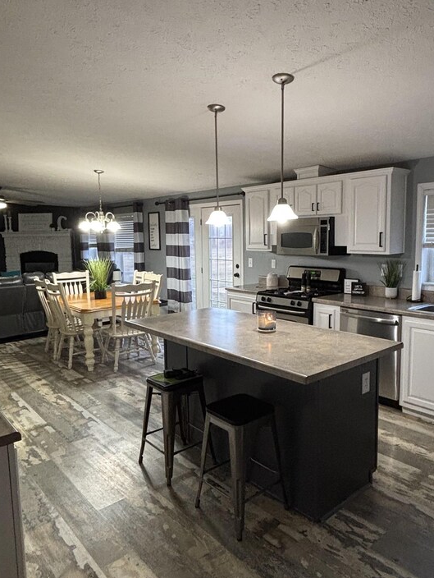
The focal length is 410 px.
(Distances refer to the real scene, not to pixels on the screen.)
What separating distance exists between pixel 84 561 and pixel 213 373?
1242 mm

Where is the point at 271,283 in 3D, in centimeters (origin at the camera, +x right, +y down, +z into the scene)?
(68, -7, 503)

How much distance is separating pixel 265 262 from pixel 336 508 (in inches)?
141

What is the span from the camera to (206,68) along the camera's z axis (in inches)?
76.9

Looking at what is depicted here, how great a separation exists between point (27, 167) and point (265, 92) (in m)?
3.48

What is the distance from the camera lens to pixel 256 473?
2.50 metres

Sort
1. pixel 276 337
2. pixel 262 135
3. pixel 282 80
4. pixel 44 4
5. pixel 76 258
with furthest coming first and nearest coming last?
pixel 76 258 → pixel 262 135 → pixel 276 337 → pixel 282 80 → pixel 44 4

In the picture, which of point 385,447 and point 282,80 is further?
point 385,447

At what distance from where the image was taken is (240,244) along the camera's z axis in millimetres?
5779

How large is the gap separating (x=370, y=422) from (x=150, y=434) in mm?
1595

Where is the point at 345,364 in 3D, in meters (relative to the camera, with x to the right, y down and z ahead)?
(0.62, 0.36, 1.96)

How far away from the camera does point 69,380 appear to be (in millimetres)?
4366

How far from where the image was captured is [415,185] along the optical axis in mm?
3849

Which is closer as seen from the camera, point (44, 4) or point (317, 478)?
point (44, 4)

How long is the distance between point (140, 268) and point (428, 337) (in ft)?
18.5

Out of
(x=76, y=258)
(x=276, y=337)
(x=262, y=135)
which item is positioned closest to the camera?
(x=276, y=337)

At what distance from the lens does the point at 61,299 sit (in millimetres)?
4785

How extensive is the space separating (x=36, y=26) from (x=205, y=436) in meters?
2.06

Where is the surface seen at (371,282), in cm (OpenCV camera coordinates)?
(164, -7, 428)

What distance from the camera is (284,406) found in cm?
228

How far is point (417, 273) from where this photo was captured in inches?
146

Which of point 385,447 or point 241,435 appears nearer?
point 241,435

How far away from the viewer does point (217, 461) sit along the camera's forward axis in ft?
9.03
